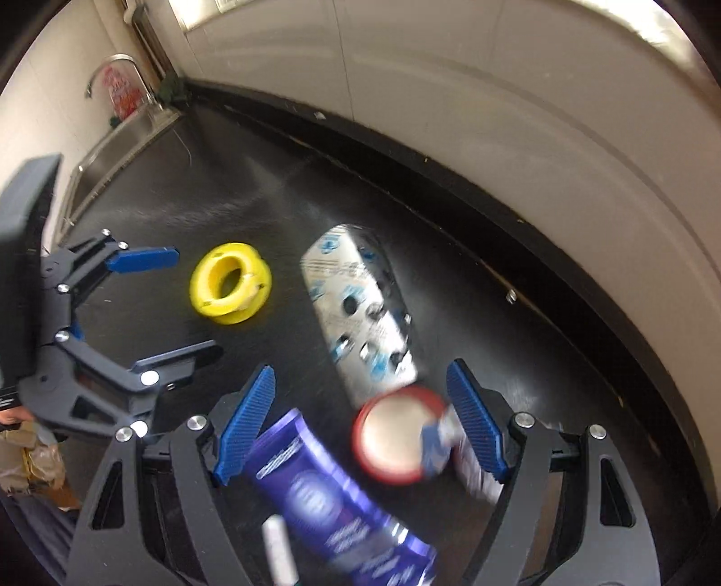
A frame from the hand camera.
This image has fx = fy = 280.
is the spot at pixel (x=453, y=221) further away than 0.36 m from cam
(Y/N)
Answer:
N
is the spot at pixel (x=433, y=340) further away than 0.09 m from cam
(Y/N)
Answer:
Y
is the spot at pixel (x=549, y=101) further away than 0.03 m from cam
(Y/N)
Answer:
Y
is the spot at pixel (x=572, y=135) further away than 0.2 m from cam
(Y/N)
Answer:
N
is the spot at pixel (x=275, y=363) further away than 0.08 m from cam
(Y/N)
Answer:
Y
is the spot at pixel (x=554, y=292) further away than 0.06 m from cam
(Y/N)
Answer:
Y
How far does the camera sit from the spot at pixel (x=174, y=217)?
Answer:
0.242 m
